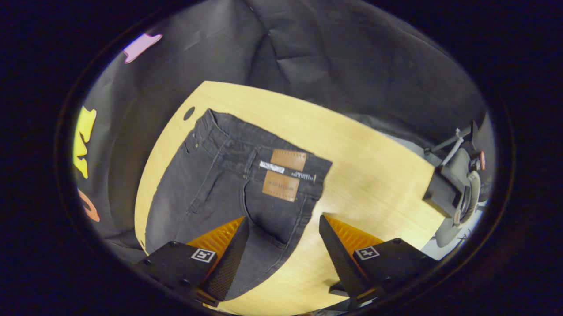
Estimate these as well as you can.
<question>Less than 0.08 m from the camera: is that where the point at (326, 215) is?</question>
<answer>nope</answer>
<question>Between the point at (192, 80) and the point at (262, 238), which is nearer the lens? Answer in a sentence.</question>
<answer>Measured from the camera, the closer of the point at (262, 238) and the point at (192, 80) is the point at (262, 238).</answer>
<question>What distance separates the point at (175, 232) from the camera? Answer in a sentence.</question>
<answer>The camera sees the point at (175, 232) at a depth of 0.196 m.</answer>
